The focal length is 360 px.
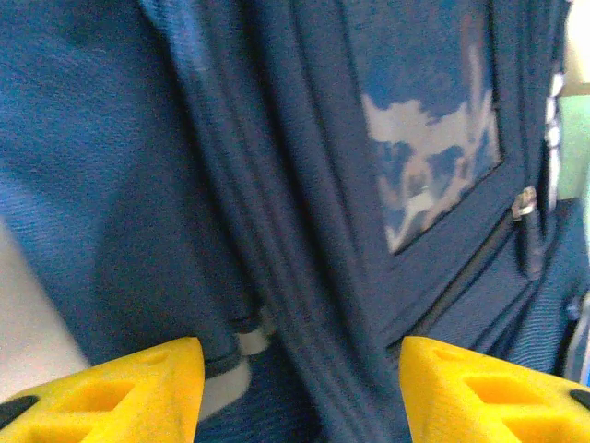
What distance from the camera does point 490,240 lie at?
0.161m

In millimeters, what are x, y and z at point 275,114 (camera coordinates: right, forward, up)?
(-5, 84, 24)

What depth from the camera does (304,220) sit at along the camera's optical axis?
0.094 meters

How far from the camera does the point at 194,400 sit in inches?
3.38

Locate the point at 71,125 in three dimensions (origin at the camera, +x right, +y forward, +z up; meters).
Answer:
(-0.043, 0.069, 0.018)

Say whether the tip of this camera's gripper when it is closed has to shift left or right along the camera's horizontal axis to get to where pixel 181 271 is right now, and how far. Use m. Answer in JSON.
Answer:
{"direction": "left", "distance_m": 0.027}

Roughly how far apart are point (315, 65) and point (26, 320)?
9.6cm

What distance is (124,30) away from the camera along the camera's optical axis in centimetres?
7.2

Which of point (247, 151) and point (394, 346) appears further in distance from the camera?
point (394, 346)

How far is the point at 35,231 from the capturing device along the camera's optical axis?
0.071 metres

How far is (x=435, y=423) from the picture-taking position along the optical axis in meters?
0.071

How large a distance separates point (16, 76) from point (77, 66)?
0.010 meters

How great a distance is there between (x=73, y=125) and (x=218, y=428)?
0.082m

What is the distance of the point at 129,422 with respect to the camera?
0.187 ft

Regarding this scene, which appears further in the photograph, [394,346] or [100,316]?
[394,346]

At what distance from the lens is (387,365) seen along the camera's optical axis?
0.389 feet

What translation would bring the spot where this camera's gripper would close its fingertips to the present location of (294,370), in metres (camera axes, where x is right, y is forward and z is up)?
(-0.002, 0.011, -0.008)

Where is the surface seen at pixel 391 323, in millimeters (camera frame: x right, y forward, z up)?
(31, 118, -34)

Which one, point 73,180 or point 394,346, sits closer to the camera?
point 73,180

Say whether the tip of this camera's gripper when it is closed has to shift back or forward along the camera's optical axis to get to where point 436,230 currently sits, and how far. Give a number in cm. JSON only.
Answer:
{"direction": "forward", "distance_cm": 3.8}

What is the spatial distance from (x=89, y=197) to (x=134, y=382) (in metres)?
0.037

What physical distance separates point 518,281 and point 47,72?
7.98 inches

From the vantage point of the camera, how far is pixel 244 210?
0.083 m

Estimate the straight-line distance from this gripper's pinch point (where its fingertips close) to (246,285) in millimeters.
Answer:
23
